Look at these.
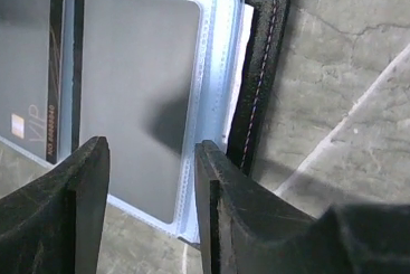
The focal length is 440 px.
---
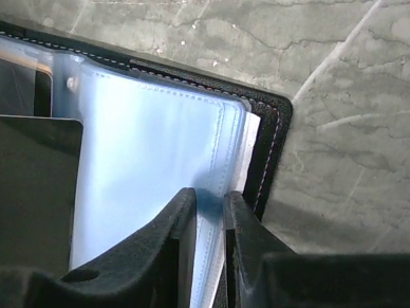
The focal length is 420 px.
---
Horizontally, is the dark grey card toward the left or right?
left
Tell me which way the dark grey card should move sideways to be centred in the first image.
right
